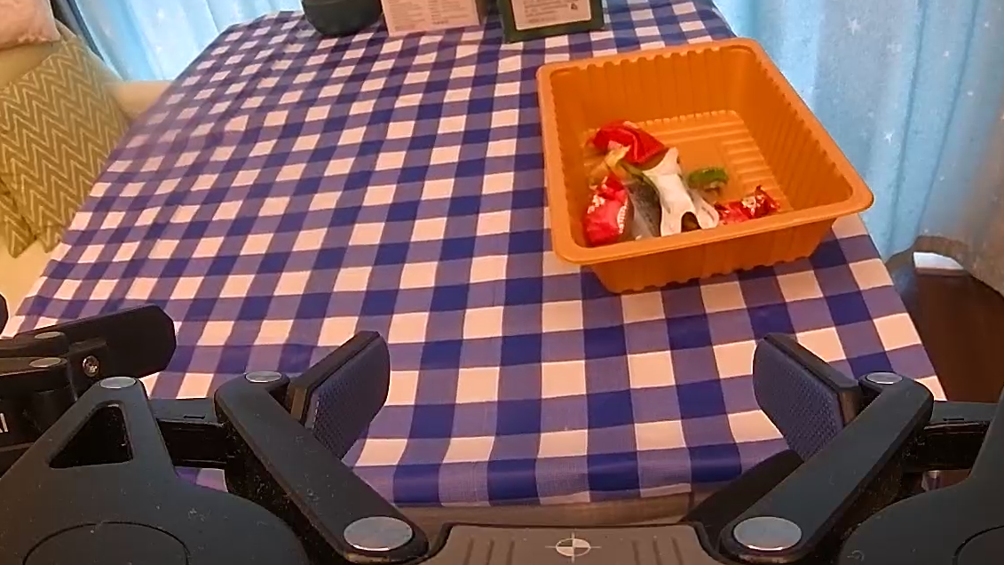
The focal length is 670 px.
(1) Hey, how would you shift the red snack packet at column 644, row 147 so it ends up where the orange plastic tray at column 714, row 99 is? Use the camera's left/right, up/down and forward/back.
A: right: 3.0 in, up: 2.0 in, forward: 2.2 in
B: left: 3.0 in, down: 2.0 in, forward: 2.2 in
C: left: 3.0 in, up: 2.0 in, forward: 2.2 in
D: right: 3.0 in, down: 2.0 in, forward: 2.2 in
Solution: A
(2) Is the orange plastic tray at column 714, row 99 over 20 in wide?
A: No
B: Yes
Solution: A
